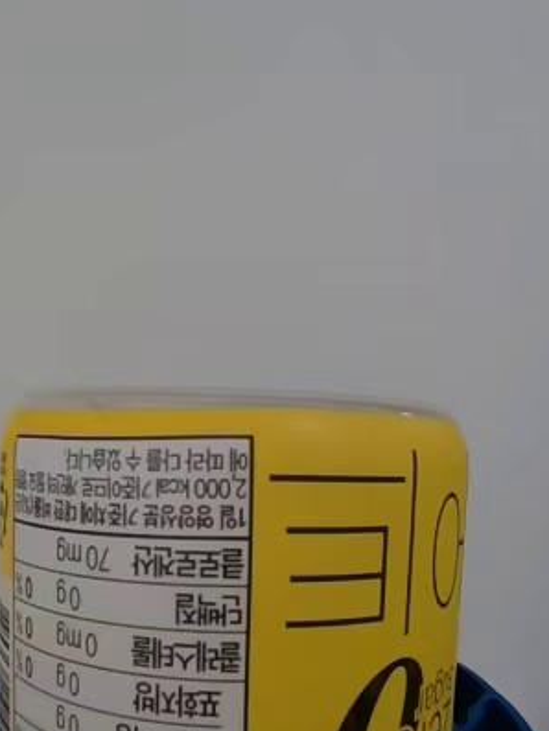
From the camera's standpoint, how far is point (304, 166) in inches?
11.27

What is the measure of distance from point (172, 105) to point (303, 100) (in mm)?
63

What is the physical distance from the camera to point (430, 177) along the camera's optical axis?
32.7 centimetres

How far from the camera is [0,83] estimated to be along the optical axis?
0.213m

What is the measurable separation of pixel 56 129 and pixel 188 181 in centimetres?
4.7

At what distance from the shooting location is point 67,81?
0.224m

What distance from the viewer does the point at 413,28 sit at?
32.5 centimetres

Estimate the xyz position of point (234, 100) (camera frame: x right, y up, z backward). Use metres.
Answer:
(-0.014, 0.093, -0.264)

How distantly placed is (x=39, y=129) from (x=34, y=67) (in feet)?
0.060

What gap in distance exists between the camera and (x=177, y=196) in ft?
0.803

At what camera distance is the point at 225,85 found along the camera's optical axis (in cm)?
26.2

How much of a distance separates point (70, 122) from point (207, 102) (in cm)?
5.3

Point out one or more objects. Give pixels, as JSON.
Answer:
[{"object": "bottle", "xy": [240, 722]}]

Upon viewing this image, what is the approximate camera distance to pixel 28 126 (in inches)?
8.50

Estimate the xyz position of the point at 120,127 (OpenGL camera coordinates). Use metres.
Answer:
(-0.049, 0.075, -0.233)
